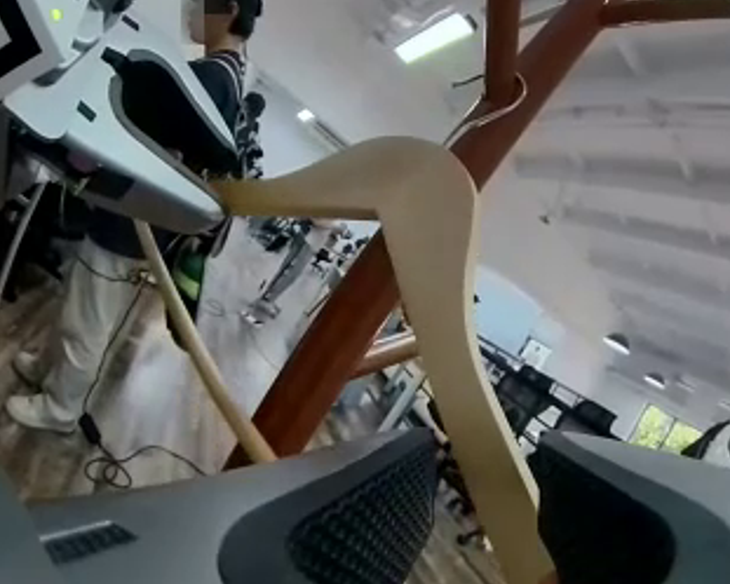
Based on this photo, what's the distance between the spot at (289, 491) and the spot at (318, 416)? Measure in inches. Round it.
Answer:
4 in.
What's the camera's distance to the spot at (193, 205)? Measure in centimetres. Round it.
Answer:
18 cm.
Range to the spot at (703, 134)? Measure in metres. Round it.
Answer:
1.78 m.
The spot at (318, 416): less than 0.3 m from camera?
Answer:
Yes.
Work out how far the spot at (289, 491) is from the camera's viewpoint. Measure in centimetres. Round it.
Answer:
8 cm.
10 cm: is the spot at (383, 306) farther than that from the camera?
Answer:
Yes.
